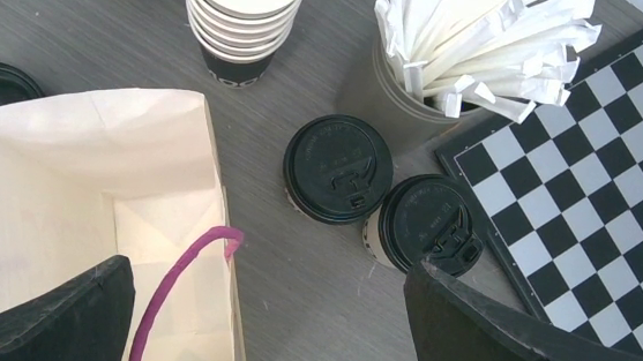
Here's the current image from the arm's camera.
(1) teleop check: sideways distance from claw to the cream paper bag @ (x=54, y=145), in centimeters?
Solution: left 11.7 cm
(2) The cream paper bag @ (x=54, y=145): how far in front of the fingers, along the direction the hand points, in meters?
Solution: 0.118 m
